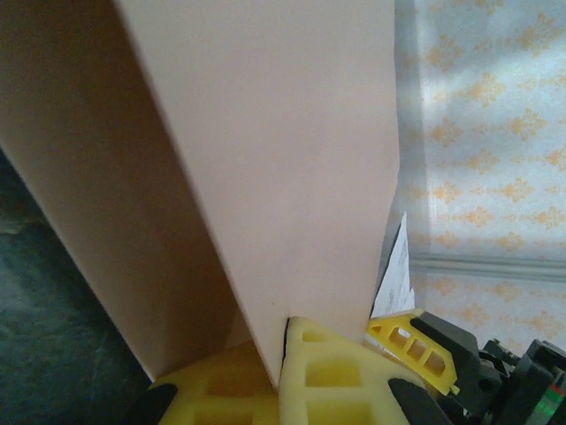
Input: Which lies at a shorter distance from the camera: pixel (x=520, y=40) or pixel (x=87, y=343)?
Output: Pixel (x=87, y=343).
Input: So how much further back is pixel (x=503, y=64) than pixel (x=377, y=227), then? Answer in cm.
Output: Around 27.9 cm.
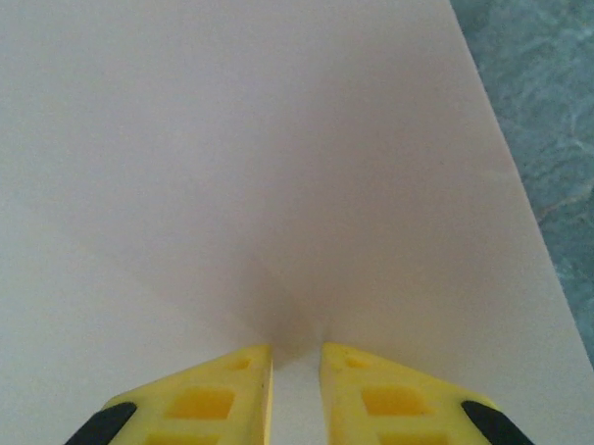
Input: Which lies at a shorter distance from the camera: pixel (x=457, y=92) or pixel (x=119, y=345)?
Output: Pixel (x=457, y=92).
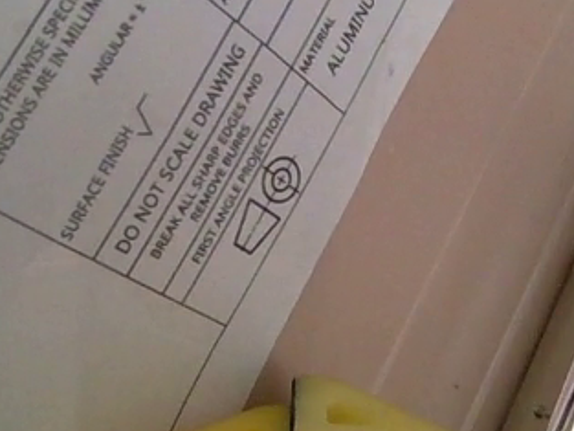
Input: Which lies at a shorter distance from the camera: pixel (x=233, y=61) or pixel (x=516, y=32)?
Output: Pixel (x=233, y=61).
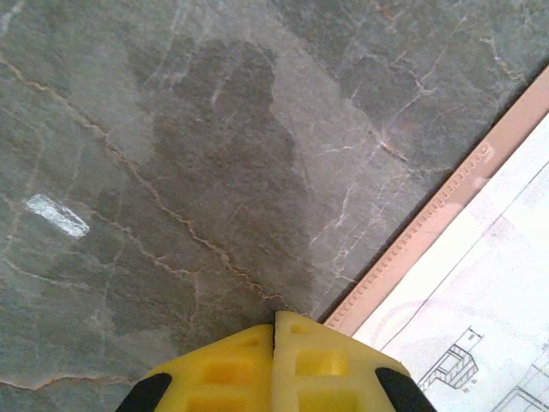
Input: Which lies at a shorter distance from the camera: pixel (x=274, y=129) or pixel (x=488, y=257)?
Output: Pixel (x=274, y=129).
